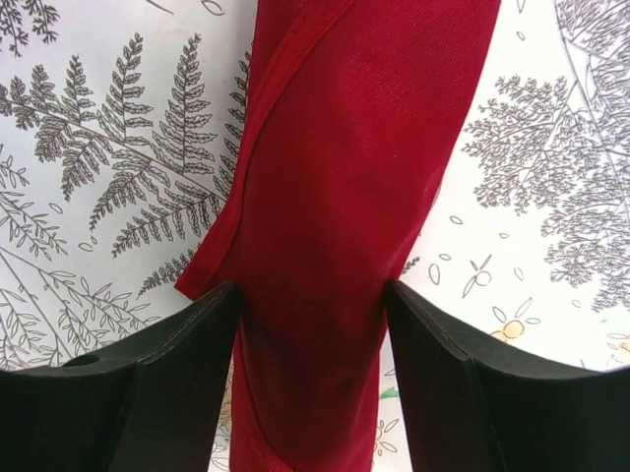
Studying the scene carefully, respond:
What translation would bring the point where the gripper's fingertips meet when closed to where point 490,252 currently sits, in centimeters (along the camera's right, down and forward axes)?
(7.1, -1.4, 0.5)

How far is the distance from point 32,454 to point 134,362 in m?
0.02

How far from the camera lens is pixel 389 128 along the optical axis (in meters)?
0.11

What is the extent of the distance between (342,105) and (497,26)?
64mm

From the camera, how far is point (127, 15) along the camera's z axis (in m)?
0.12

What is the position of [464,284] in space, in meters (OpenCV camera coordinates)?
(0.061, 0.018, 0.159)

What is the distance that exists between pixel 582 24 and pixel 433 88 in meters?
0.06

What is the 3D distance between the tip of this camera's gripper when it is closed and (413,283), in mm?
42

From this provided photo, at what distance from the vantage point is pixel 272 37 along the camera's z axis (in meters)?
0.10

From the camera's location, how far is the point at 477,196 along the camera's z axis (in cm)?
14.5

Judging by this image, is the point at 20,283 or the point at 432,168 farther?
the point at 20,283

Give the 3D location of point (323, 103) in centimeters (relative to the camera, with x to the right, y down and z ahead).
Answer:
(0.2, -3.7, 10.4)

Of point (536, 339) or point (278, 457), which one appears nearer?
point (278, 457)

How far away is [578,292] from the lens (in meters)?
0.16

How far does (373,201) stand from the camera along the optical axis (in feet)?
0.38

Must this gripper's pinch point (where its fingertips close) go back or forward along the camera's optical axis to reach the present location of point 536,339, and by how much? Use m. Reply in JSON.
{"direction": "forward", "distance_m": 0.022}

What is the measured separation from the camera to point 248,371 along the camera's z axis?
141 mm

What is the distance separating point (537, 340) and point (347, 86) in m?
0.14

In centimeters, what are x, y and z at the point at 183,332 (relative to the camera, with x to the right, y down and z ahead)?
(-3.2, 2.2, 9.3)

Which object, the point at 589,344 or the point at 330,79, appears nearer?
the point at 330,79

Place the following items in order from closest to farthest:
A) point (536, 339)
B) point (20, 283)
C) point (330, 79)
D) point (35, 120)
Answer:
point (330, 79)
point (35, 120)
point (20, 283)
point (536, 339)

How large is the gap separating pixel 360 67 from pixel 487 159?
0.215ft

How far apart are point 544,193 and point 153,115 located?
0.14 m

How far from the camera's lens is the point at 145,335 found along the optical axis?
0.298 ft

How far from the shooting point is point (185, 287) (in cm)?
15.0

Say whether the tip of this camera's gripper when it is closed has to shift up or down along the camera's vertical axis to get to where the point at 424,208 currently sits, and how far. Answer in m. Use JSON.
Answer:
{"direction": "up", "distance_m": 0.029}

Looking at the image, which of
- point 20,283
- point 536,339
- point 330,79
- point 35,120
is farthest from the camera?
point 536,339
